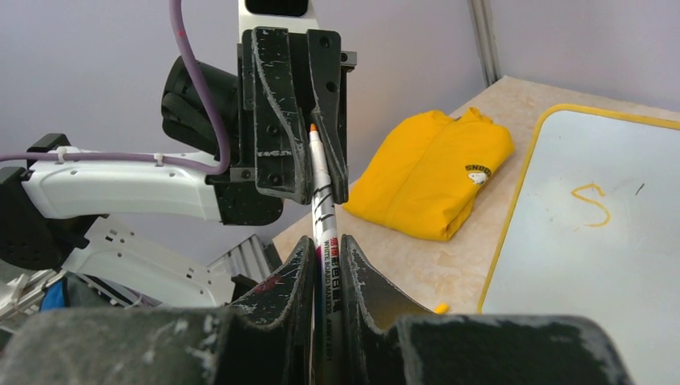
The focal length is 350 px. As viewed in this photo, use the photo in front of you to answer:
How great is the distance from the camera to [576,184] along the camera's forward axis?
0.328m

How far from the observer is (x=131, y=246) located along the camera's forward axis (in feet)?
1.366

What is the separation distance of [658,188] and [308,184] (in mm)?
297

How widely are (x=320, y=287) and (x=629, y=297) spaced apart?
32.4 centimetres

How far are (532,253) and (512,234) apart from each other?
0.028 metres

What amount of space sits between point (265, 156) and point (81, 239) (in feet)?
1.034

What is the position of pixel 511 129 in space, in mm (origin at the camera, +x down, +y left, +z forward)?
(-136, -357, 720)

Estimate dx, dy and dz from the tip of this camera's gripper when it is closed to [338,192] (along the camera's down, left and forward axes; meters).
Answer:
(-0.022, -0.003, 0.010)

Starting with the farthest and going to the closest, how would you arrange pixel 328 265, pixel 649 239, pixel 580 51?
pixel 580 51 → pixel 649 239 → pixel 328 265

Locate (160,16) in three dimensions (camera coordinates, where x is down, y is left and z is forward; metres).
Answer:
(-0.299, 0.301, 0.575)

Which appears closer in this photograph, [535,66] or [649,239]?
[649,239]

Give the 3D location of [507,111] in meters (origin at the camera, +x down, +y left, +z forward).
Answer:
(-0.184, -0.371, 0.763)

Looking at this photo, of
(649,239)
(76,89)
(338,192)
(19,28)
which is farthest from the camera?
(76,89)

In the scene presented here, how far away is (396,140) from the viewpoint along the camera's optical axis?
2.532 ft

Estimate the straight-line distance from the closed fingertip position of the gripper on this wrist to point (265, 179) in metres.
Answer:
0.060

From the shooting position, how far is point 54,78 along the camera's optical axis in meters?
0.552

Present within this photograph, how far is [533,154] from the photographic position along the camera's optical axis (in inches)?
14.19

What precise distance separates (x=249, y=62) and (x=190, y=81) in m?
0.081

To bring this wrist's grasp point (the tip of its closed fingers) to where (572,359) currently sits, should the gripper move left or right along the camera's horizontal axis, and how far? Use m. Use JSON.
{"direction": "right", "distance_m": 0.026}

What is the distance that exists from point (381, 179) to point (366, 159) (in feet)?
0.562

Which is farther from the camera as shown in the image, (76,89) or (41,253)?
(76,89)

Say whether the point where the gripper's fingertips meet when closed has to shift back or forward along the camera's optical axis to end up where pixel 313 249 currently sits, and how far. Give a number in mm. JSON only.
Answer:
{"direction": "back", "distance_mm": 26}

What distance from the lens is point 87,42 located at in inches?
21.64

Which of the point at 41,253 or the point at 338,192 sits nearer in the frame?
the point at 338,192

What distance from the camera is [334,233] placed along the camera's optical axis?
137 millimetres

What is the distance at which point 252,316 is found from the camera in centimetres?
6.6

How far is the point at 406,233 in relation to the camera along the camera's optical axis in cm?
63.4
